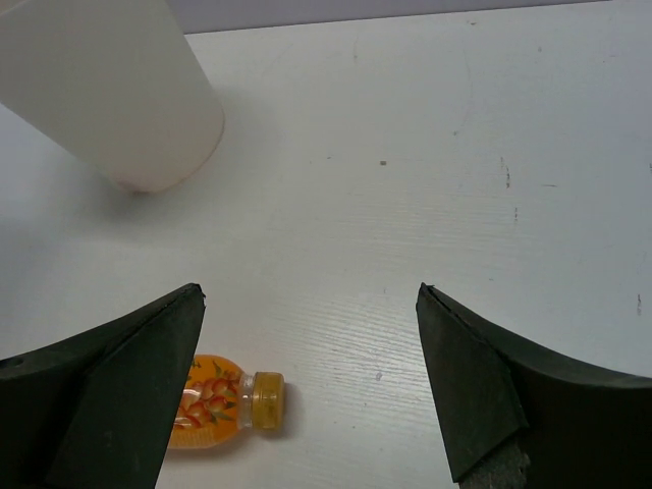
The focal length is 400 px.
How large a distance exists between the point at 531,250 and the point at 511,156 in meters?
0.093

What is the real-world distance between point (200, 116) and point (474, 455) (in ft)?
1.345

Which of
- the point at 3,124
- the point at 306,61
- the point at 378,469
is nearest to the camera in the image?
the point at 378,469

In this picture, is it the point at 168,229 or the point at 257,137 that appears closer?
the point at 168,229

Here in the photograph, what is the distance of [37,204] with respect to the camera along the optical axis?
48.5cm

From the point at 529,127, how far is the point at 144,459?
1.258ft

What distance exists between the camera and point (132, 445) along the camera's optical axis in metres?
0.097

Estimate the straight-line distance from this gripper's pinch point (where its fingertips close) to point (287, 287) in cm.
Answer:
20.0

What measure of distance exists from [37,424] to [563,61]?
1.549 ft

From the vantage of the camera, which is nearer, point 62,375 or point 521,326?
point 62,375

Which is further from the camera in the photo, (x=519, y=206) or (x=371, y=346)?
(x=519, y=206)

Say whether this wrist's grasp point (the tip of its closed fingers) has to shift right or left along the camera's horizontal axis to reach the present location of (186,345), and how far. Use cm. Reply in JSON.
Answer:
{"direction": "left", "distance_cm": 4.0}

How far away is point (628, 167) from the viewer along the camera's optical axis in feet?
1.046

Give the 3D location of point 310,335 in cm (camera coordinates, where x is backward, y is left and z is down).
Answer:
(-32.2, 1.3, 6.9)

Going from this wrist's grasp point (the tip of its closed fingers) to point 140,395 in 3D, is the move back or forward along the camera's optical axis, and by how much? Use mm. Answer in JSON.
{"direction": "back", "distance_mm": 49}

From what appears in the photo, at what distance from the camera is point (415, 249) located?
334 mm

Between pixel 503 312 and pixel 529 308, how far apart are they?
0.018 m

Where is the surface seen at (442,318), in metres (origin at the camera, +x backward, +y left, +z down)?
(-0.118, -0.035, 0.020)

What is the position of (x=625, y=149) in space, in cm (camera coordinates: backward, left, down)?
(-32.7, -24.7, -8.4)

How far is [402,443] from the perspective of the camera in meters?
0.271

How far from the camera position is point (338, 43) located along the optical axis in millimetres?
479

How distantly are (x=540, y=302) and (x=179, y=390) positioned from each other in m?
0.261

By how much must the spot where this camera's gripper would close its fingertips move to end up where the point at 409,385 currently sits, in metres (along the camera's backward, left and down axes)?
(-0.137, -0.066, 0.081)

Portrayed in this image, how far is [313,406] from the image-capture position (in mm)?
296

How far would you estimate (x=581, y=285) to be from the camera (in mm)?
288

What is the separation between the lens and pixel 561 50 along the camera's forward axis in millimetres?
389

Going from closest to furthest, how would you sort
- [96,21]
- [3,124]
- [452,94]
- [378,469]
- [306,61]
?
[378,469], [96,21], [452,94], [306,61], [3,124]
